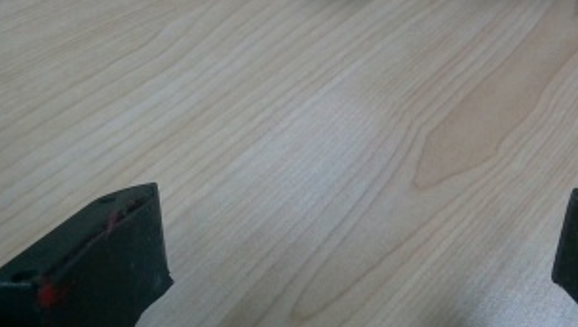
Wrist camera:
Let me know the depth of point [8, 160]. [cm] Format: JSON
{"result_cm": 15.3}
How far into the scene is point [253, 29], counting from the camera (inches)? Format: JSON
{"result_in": 7.4}
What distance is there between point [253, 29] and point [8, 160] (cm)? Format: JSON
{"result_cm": 10.8}
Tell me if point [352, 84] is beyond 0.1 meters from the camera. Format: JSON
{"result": true}
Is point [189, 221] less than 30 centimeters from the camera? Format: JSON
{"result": true}
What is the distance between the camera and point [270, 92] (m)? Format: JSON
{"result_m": 0.166}
